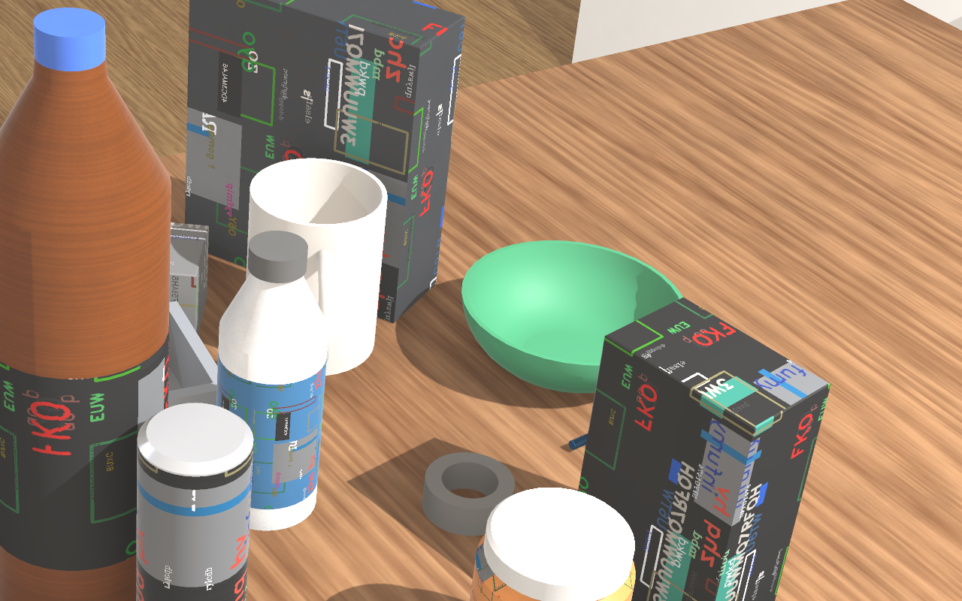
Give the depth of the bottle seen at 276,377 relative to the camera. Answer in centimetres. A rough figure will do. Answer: 93 centimeters
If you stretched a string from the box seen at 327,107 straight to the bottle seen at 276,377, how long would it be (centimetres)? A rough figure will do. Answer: 24 centimeters
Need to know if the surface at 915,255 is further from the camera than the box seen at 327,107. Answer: Yes
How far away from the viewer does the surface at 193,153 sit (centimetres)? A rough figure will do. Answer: 118 centimeters
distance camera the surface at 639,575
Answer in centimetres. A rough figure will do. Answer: 95 centimeters
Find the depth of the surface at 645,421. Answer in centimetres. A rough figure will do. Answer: 91 centimeters
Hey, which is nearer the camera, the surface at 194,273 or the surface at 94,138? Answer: The surface at 94,138
